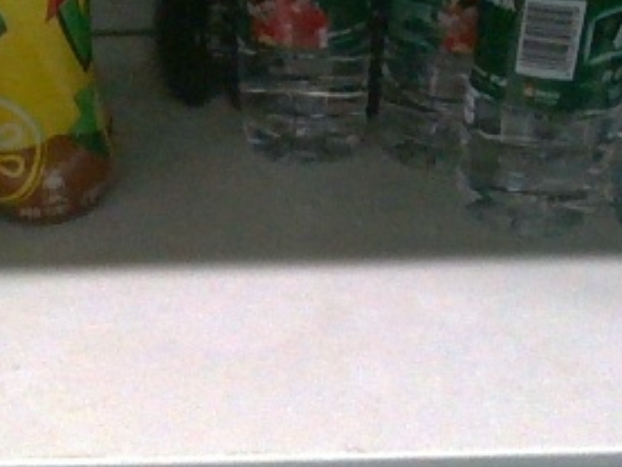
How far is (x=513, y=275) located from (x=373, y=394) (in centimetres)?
9.7

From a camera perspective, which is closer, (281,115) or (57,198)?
(57,198)

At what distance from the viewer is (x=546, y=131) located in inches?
14.61

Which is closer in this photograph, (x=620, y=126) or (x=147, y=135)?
(x=620, y=126)

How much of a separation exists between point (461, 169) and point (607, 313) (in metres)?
0.095

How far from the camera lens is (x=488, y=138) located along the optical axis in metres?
0.385

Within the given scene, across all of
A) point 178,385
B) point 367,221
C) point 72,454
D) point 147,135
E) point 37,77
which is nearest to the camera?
point 72,454

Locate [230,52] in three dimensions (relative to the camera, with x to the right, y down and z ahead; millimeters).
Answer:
(-43, -95, 472)

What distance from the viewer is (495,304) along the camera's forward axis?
0.358 metres

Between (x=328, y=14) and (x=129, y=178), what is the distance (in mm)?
125

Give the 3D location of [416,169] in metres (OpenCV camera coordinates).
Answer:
(0.052, -0.032, 0.452)

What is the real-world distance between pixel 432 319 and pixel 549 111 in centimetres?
9.7

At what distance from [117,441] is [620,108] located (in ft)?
0.789

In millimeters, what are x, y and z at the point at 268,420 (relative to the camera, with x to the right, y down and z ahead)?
(-14, 62, 298)

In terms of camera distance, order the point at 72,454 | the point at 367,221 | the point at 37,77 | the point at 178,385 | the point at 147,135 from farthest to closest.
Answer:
the point at 147,135 → the point at 367,221 → the point at 37,77 → the point at 178,385 → the point at 72,454

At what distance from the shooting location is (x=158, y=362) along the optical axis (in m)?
0.321

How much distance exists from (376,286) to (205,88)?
7.42 inches

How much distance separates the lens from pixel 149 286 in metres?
0.361

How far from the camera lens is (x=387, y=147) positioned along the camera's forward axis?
0.463 meters

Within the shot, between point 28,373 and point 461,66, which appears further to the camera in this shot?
point 461,66

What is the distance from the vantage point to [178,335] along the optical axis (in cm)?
33.4

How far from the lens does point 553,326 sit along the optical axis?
1.136 feet

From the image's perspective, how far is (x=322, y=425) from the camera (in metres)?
0.297
